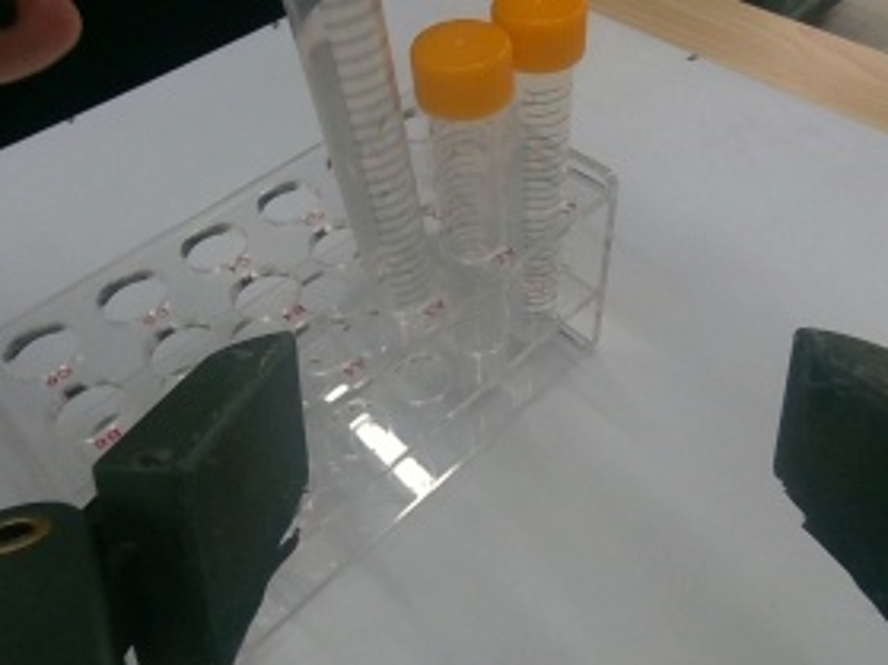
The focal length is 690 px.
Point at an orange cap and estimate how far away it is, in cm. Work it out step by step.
Position in the image: (463, 49)
Endpoints: (416, 74), (511, 65)
Apparent size = √((511 - 416)² + (74 - 65)²) = 95 px
True size ≈ 1.9 cm
Depth = focal length · true size / apparent size = 690 · 1.9 / 95 = 13.8 cm
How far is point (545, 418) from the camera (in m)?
0.23
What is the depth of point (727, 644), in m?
0.18
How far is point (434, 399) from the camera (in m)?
0.20
